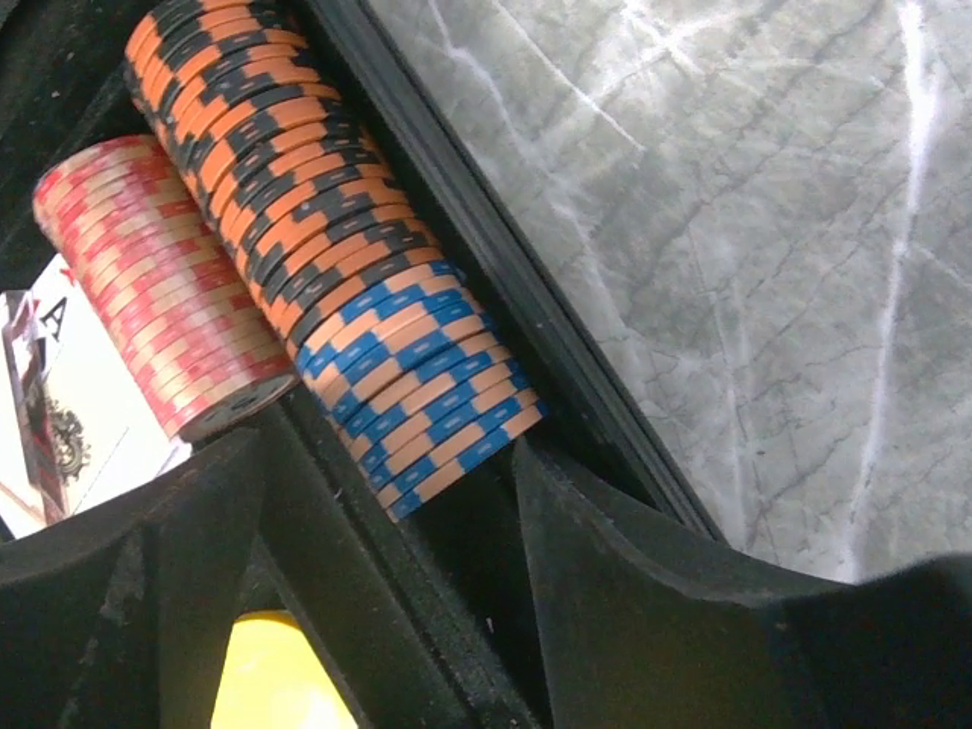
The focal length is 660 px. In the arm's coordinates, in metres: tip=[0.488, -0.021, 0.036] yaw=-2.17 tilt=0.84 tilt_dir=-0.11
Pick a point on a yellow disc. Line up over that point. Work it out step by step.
Yellow disc: at (278, 691)
Spot straight below the gripper: (387, 444)
Offset right in the image ≈ -0.037 m
Offset up in the image ≈ -0.076 m
Image right, in the arm's axes = (cos(yaw), sin(yaw)) = (cos(-2.17), sin(-2.17)) = (-0.564, -0.826)
Image up, in the arm's axes = (-sin(yaw), cos(yaw)) = (0.826, -0.564)
Move = offset right × image right + offset up × image up = -0.037 × (-0.564, -0.826) + (-0.076) × (0.826, -0.564) = (-0.042, 0.073) m
Goal = tip + move = (0.488, -0.021) + (-0.042, 0.073) = (0.446, 0.052) m
Distance to move = √((-0.042)² + 0.073²) = 0.084 m
Lined up before the move (within 0.02 m)? 0.084 ≥ 0.02, so no
